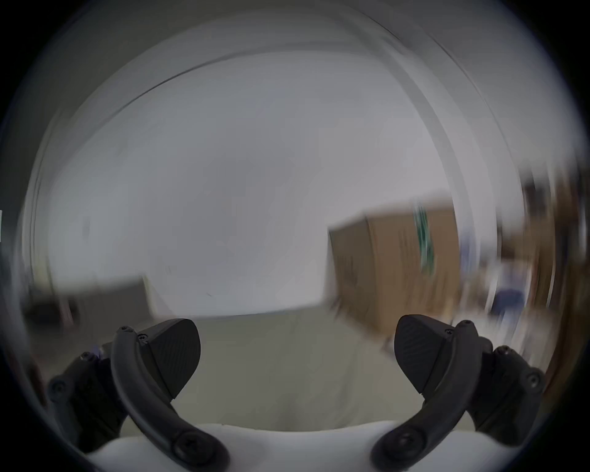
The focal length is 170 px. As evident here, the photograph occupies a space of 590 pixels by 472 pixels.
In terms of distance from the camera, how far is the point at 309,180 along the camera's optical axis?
1.230 meters

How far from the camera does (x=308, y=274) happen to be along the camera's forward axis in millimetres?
1191

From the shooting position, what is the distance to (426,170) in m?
1.310

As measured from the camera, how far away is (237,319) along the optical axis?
1005 mm

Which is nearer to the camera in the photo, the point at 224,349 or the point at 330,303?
the point at 224,349

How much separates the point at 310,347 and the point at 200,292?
0.892 metres

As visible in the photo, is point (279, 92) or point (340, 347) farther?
point (279, 92)

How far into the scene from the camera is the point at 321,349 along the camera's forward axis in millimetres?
626

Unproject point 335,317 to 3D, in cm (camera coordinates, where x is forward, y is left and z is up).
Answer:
(96.1, -24.5, -48.6)

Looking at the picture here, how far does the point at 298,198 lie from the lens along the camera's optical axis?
1.218m

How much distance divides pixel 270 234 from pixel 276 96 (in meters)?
1.254

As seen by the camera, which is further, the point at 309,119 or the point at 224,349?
the point at 309,119

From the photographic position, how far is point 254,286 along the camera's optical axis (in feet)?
3.783

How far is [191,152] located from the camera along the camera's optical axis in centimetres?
117.8

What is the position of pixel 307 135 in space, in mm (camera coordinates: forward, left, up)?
(1247, -98, 809)

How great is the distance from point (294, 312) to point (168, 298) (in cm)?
98.4

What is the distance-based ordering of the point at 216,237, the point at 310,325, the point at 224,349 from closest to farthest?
the point at 224,349, the point at 310,325, the point at 216,237

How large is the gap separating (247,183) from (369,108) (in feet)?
4.473

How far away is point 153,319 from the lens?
86.8cm

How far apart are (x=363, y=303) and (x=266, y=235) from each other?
0.763 meters

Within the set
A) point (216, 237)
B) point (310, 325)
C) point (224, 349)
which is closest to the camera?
point (224, 349)

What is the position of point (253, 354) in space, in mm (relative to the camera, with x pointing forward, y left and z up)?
(599, 170, -482)

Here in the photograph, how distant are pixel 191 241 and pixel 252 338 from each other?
0.814 metres
